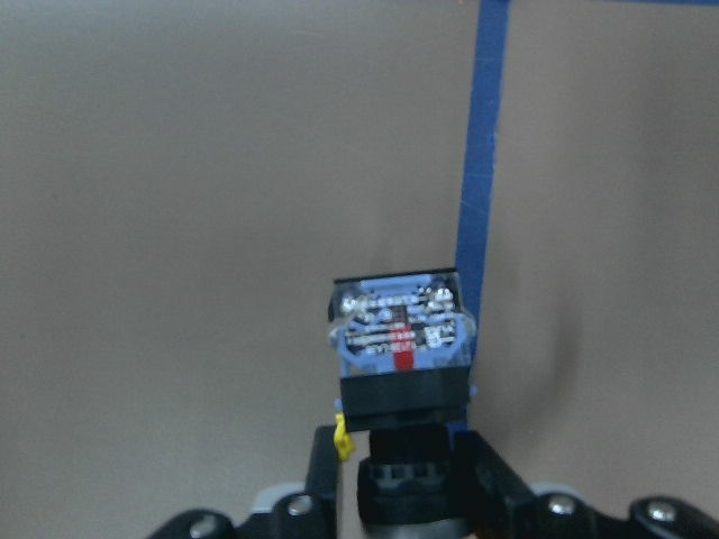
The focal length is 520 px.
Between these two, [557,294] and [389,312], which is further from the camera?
[557,294]

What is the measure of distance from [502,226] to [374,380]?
0.076 metres

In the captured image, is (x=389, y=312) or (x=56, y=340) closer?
(x=389, y=312)

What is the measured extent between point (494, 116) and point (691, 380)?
109 mm

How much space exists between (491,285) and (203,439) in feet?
0.379

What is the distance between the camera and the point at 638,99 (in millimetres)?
172

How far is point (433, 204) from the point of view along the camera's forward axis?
179mm

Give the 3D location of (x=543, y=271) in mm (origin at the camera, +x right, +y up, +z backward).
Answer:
(61, -1, -175)

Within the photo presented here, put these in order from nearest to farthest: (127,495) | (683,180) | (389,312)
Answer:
(389,312)
(683,180)
(127,495)

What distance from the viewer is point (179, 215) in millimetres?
187

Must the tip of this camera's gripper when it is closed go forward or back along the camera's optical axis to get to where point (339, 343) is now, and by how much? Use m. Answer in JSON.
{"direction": "back", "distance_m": 0.023}

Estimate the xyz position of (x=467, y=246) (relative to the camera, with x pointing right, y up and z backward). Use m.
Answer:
(0.036, 0.008, -0.178)

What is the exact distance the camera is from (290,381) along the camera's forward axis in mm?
184

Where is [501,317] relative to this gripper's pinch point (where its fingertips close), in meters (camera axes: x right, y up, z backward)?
(0.036, 0.041, -0.017)

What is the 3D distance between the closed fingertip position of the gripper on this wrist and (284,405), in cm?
4.7

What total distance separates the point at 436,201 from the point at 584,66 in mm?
66

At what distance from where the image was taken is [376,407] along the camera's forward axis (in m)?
0.132

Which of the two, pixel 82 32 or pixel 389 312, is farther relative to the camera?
pixel 82 32

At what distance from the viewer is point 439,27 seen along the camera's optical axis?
0.582ft

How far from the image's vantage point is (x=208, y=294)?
0.187m

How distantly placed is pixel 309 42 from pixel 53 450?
0.578ft

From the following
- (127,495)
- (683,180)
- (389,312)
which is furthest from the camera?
(127,495)

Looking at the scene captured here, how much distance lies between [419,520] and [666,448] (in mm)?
97

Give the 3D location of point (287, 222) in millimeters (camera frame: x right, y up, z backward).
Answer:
(-26, 16, -184)

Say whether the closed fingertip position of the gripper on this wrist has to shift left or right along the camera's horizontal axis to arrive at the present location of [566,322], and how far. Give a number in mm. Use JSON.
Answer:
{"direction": "right", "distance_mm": 57}

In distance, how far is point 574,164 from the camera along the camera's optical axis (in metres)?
0.174

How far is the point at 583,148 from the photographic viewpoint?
17.4 cm
